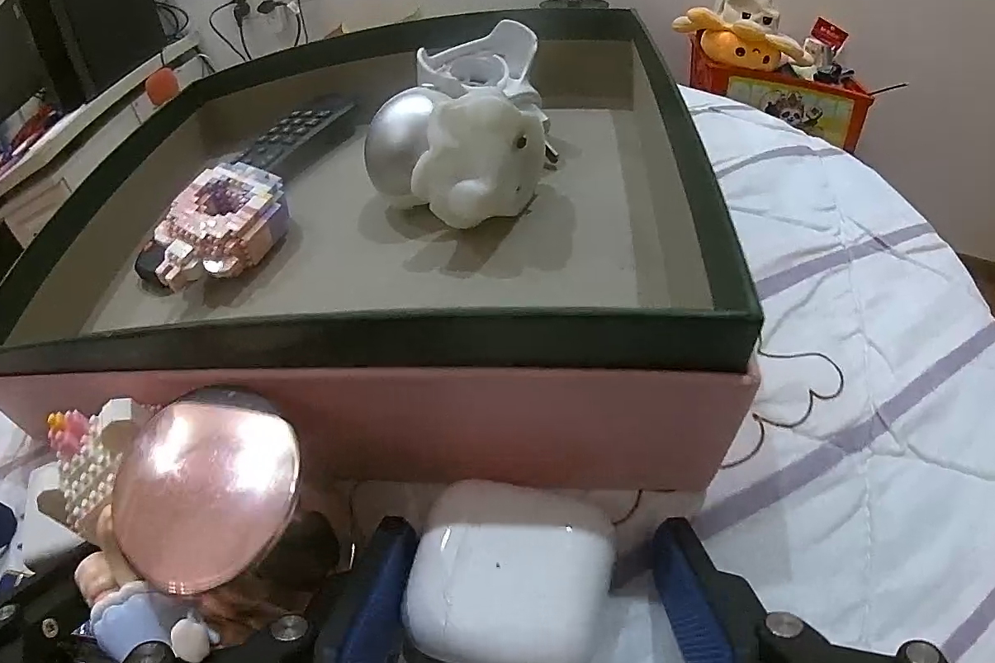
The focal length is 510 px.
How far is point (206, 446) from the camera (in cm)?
8.7
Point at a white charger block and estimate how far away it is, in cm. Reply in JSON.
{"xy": [514, 567], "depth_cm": 10.0}
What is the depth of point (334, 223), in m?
0.19
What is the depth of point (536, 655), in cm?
9.2
